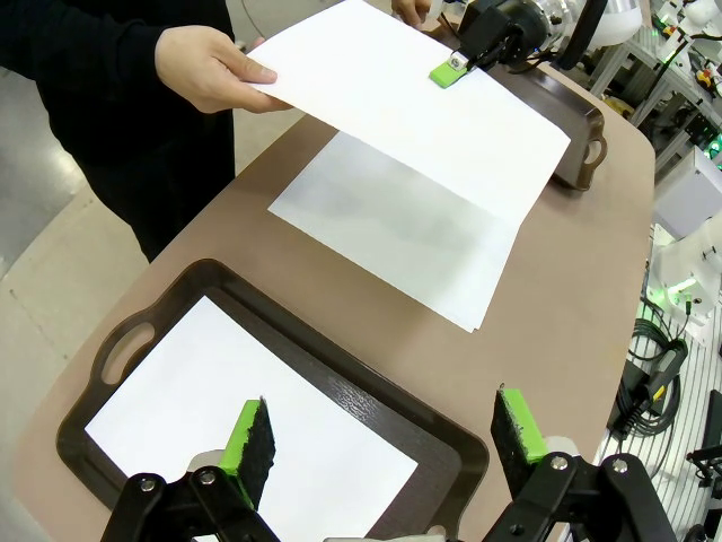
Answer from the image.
> As seen in the photo, which lies farther from the camera: pixel (396, 253) or pixel (572, 492)?
Pixel (396, 253)
> Check if pixel (247, 120) is closer to camera than pixel (243, 349).
No
> Say which is nearer to the lens: pixel (297, 358) or pixel (403, 227).
Pixel (297, 358)
